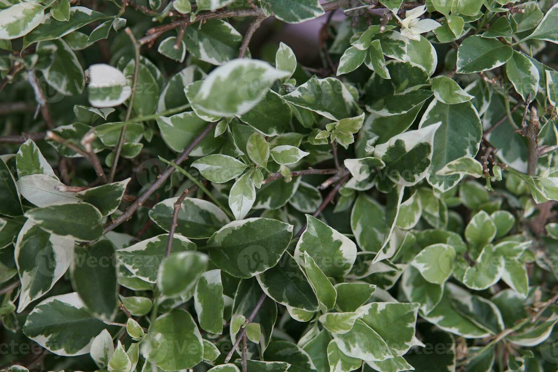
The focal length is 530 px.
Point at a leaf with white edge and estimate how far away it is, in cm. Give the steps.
Position in the image: (236, 86)
Edge pixels: (196, 104), (285, 72)
Size in the image = √((285 - 196)² + (104 - 72)²) = 95 px
Actual size ≈ 5.1 cm
Distance from the camera = focal length × actual size / size in the image = 530 × 5.1 / 95 = 28.5 cm
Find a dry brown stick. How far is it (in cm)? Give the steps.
Position in the image: (129, 104)
Edge pixels: (111, 181), (130, 29)
Size in the image = √((130 - 111)² + (181 - 29)²) = 153 px
Actual size ≈ 10.7 cm
Distance from the camera = focal length × actual size / size in the image = 530 × 10.7 / 153 = 37.1 cm
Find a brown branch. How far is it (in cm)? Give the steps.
Position in the image: (159, 180)
Edge pixels: (105, 233), (217, 122)
Size in the image = √((217 - 105)² + (233 - 122)²) = 158 px
Actual size ≈ 11.7 cm
Distance from the camera = focal length × actual size / size in the image = 530 × 11.7 / 158 = 39.2 cm
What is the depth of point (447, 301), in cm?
44.7
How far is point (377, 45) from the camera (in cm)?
38.0
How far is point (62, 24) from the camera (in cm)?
39.2
